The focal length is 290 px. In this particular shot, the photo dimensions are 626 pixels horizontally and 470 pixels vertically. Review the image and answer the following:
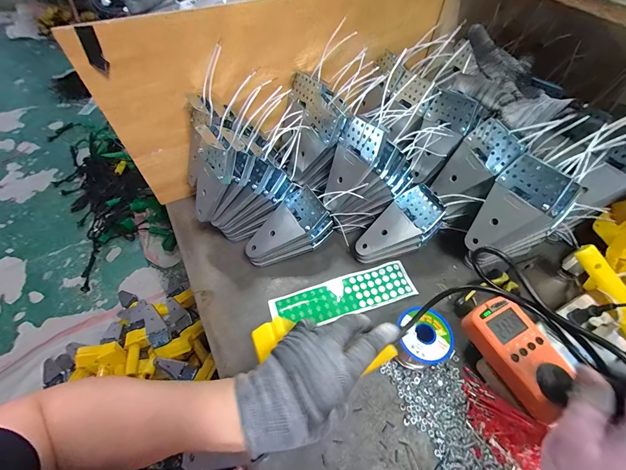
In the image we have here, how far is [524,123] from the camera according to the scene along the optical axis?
376 mm

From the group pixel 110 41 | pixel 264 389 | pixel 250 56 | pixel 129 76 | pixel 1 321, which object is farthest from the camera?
pixel 1 321

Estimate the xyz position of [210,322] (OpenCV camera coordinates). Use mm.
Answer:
(-148, 125, 411)

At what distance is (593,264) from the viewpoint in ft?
1.287

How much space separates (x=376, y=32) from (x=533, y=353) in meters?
0.509

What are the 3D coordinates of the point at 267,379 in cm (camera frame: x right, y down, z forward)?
(-4.1, 13.1, 25.8)

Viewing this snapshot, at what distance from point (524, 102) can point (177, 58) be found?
1.541 feet

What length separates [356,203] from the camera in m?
0.446

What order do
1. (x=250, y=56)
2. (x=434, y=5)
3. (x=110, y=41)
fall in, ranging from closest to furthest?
(x=110, y=41)
(x=250, y=56)
(x=434, y=5)

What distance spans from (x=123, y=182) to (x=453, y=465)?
1717 mm

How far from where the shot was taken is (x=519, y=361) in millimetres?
319

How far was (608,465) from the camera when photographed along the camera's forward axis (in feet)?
0.627

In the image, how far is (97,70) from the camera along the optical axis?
34.8 cm

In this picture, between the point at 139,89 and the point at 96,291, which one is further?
the point at 96,291

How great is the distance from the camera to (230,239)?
480 millimetres

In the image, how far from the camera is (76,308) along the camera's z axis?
1252 mm

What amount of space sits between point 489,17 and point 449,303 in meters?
0.505

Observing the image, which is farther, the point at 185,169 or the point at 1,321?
the point at 1,321

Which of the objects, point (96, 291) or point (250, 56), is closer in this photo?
point (250, 56)

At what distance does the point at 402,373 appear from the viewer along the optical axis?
14.70 inches

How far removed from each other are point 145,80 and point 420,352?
0.484 metres

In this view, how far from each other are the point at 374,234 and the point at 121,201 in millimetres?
1444

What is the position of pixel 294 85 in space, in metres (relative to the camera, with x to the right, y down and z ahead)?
(-0.030, -0.244, 0.466)
